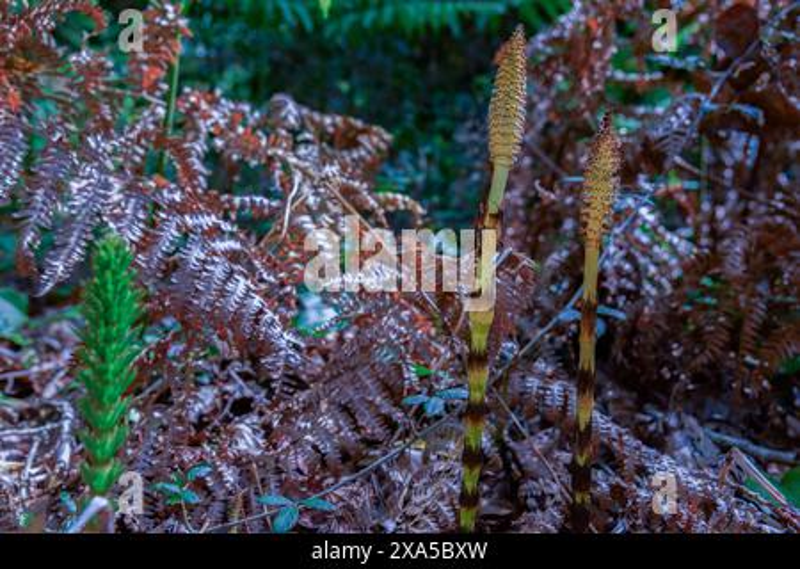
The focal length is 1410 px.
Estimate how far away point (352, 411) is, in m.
0.902
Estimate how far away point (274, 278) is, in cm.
95.9
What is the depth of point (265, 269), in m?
0.963
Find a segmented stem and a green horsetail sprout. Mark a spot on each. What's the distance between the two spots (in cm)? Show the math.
Segmented stem: at (587, 335), depth ≈ 72.2 cm
Green horsetail sprout: at (484, 262), depth ≈ 71.8 cm
Gap in the image plane ≈ 6.5 cm
Depth gap = 72.2 - 71.8 = 0.4 cm
Total distance = sqrt(gap in the image plane^2 + depth gap^2) = sqrt(6.5^2 + 0.4^2) = 6.5 cm
